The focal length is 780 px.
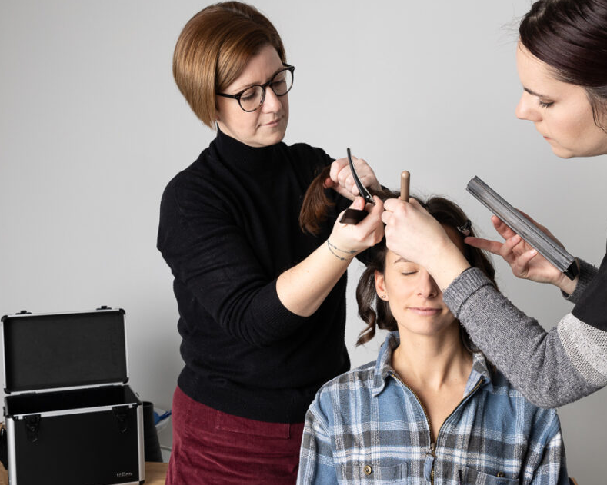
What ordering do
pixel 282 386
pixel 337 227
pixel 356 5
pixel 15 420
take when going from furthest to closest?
1. pixel 356 5
2. pixel 15 420
3. pixel 282 386
4. pixel 337 227

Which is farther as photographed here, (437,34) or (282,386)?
(437,34)

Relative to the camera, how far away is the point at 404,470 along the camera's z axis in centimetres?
152

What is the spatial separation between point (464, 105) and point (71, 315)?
5.30 ft

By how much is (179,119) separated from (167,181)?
10.3 inches

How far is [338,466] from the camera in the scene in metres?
1.58

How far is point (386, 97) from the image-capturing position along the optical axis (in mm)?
2974

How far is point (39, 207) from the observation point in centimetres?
353

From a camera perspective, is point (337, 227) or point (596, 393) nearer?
point (337, 227)

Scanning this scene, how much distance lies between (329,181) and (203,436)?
2.06 feet

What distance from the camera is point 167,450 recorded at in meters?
3.40

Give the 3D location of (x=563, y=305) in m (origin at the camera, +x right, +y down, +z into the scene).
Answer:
(0.97, 0.24, 2.88)

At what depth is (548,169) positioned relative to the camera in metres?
2.81

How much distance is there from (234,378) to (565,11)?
100 centimetres

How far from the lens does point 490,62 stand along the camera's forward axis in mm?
2840

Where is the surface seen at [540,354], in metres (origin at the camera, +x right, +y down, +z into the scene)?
(0.34, 0.16, 1.11)

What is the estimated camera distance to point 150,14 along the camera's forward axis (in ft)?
10.8

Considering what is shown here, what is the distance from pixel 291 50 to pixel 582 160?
1.20m

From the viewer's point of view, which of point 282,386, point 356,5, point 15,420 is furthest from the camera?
point 356,5

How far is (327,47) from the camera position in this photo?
304 cm

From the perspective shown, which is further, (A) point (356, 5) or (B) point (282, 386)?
(A) point (356, 5)

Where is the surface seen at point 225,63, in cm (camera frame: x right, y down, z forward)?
(-15, -35, 154)

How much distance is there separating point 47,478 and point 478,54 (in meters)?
2.08
